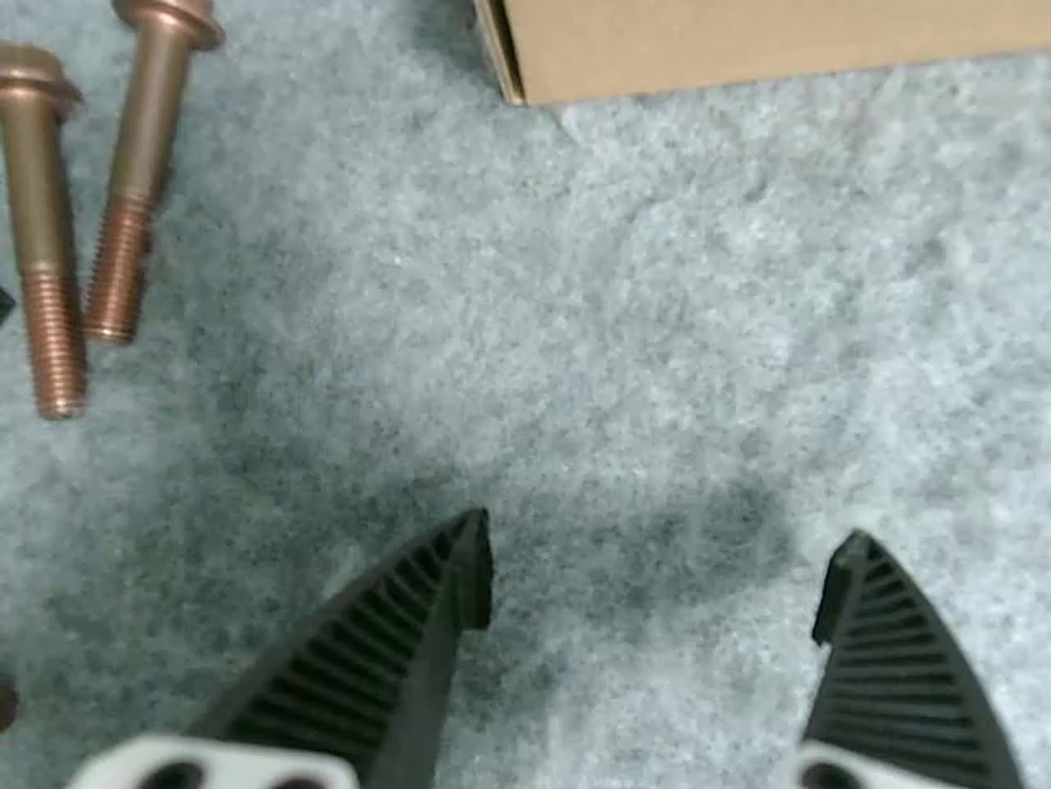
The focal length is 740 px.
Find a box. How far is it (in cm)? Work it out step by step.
Pixel: (772, 43)
Endpoints: (486, 52), (995, 52)
Span in the image = 995 - 486 = 509 px
Real span ≈ 9.6 cm
Distance from the camera = focal length × real span / span in the image = 740 × 9.6 / 509 = 14.0 cm
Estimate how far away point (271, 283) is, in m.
0.15
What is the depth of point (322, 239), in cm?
14.7
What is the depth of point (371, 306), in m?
0.14
